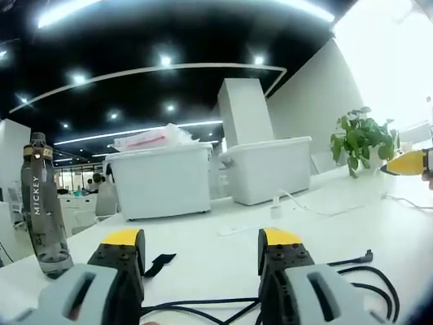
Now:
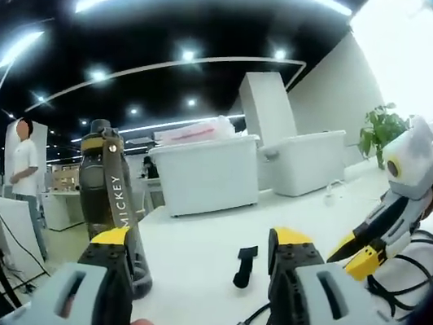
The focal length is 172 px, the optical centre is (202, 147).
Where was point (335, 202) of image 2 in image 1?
[283, 214]
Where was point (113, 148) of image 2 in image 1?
[37, 156]
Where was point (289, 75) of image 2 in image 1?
[269, 81]
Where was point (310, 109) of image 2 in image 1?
[289, 115]
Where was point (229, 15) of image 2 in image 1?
[208, 21]
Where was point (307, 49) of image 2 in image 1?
[287, 55]
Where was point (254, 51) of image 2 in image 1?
[232, 57]
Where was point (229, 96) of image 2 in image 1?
[208, 102]
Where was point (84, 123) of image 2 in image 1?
[65, 126]
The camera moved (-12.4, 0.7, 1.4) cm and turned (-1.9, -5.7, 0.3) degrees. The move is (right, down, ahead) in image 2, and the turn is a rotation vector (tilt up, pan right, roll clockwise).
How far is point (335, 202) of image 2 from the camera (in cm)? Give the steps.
Same point in image 1: (283, 214)
Lens distortion: too large to triangulate
Depth by eye ≈ 38.8 cm
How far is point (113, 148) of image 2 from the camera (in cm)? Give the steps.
Same point in image 1: (37, 156)
Lens distortion: too large to triangulate
Depth by eye ≈ 17.6 cm
